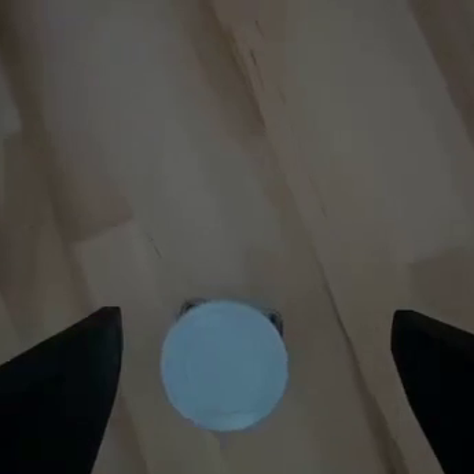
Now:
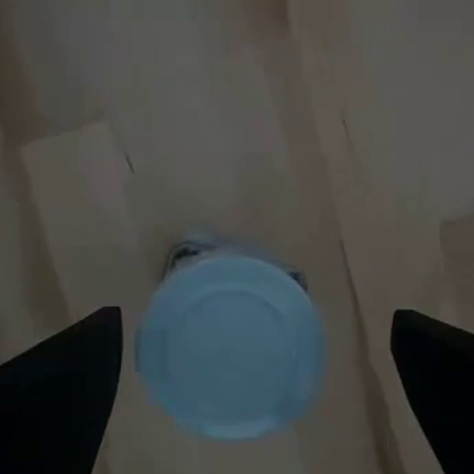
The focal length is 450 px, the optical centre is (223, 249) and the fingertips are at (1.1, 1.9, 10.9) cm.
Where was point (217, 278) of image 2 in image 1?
[207, 312]
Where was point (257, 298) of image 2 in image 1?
[237, 324]
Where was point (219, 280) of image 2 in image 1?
[208, 314]
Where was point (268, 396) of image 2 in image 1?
[250, 393]
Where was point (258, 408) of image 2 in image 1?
[245, 402]
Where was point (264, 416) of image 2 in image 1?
[250, 408]
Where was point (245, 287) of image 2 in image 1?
[227, 317]
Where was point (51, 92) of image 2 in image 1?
[95, 201]
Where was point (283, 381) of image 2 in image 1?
[261, 381]
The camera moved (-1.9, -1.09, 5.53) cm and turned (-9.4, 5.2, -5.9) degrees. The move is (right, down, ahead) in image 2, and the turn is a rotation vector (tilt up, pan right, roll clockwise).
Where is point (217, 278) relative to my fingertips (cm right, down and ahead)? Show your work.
Same point in image 1: (207, 312)
Lens distortion: small
Without the rotation = (207, 312) rotated by (9.4, -5.2, 5.9) degrees = (164, 234)
Parallax in x = 164 − 217 = -53 px
Pixels from centre = 164 − 223 = -59 px
Depth = (focal length × move right − pixels from centre × move ahead) ÷ parallax = (450 × (-1.9) − (-59) × 5.53) ÷ (-53) = (-855 − (-326.27)) ÷ (-53) = -528.73 ÷ (-53) = 10.0 cm
Right of the camera = (x − centre x) × depth ÷ focal length = (217 − 223) × 10.0 ÷ 450 = -0.1 cm
Down from the camera = (y − centre y) × depth ÷ focal length = (278 − 249) × 10.0 ÷ 450 = 0.6 cm
Offset = (right, down, depth) − fingertips = (-0.1, 0.6, 10.0) − (1.1, 1.9, 10.9) = (-1.2, -1.3, -0.9) cm
Between the fingers? maybe
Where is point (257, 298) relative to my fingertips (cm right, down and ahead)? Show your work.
Same point in image 1: (237, 324)
Lens distortion: small
Without the rotation = (237, 324) rotated by (9.4, -5.2, 5.9) degrees = (192, 249)
Parallax in x = 192 − 257 = -65 px
Pixels from centre = 192 − 223 = -31 px
Depth = (focal length × move right − pixels from centre × move ahead) ÷ parallax = (450 × (-1.9) − (-31) × 5.53) ÷ (-65) = (-855 − (-171.43)) ÷ (-65) = -683.57 ÷ (-65) = 10.5 cm
Right of the camera = (x − centre x) × depth ÷ focal length = (257 − 223) × 10.5 ÷ 450 = 0.8 cm
Down from the camera = (y − centre y) × depth ÷ focal length = (298 − 249) × 10.5 ÷ 450 = 1.1 cm
Offset = (right, down, depth) − fingertips = (0.8, 1.1, 10.5) − (1.1, 1.9, 10.9) = (-0.3, -0.8, -0.4) cm
Between the fingers? yes
